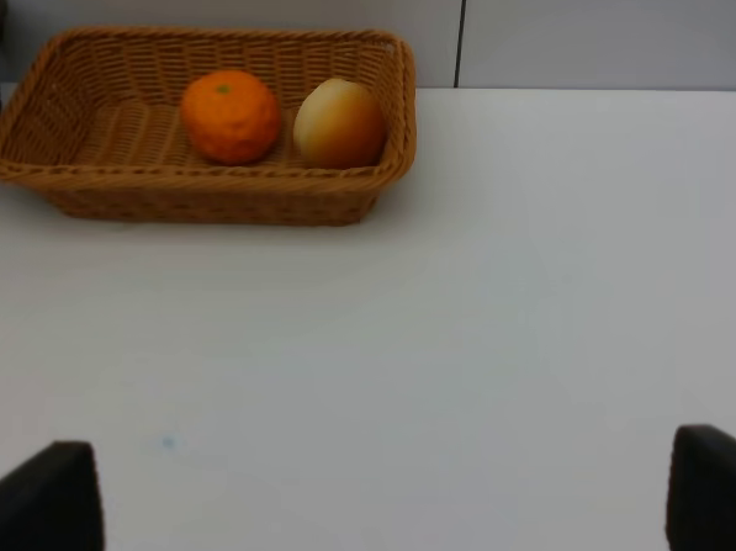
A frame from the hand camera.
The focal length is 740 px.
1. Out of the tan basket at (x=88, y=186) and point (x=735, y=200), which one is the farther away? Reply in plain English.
That's point (x=735, y=200).
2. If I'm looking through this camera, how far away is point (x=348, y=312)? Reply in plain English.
49.9cm, roughly.
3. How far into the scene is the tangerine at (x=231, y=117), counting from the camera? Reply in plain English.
55.6cm, roughly.
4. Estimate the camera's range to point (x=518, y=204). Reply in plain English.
The camera is 57.8cm from point (x=518, y=204).
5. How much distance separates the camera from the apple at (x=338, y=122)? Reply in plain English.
52.6cm from the camera.
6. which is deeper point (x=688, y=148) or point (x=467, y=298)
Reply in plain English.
Farther: point (x=688, y=148)
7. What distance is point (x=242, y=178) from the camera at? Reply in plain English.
Its depth is about 49.7cm.
